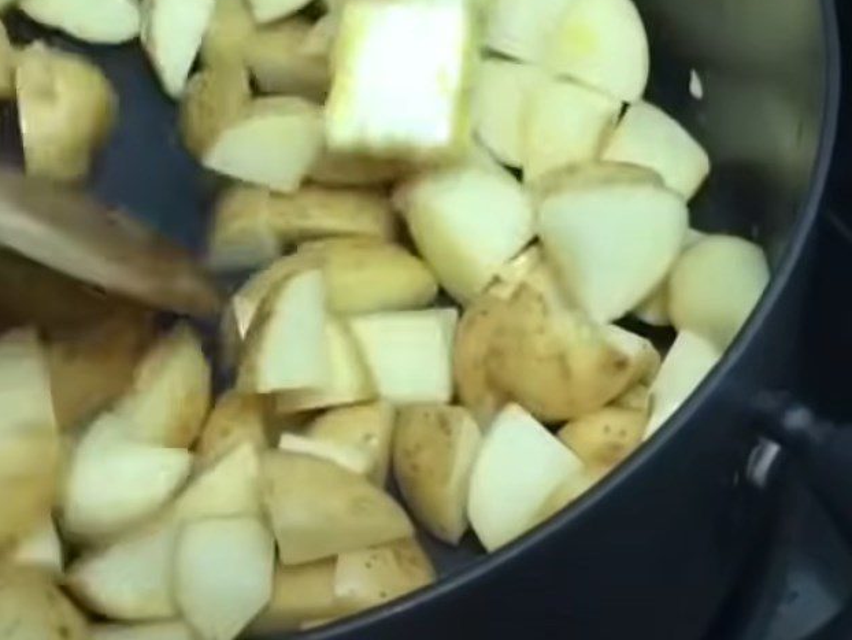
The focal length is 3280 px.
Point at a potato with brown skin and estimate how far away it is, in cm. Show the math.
Location: (62, 111)
Edges: (55, 50), (69, 181)
Span in pixels = √((69 − 55)² + (181 − 50)²) = 132 px
Real span ≈ 3.5 cm
Depth = focal length × real span / span in pixels = 3280 × 3.5 / 132 = 87.0 cm
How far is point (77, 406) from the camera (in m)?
0.819
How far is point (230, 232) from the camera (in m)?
0.852
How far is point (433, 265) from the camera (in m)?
0.845
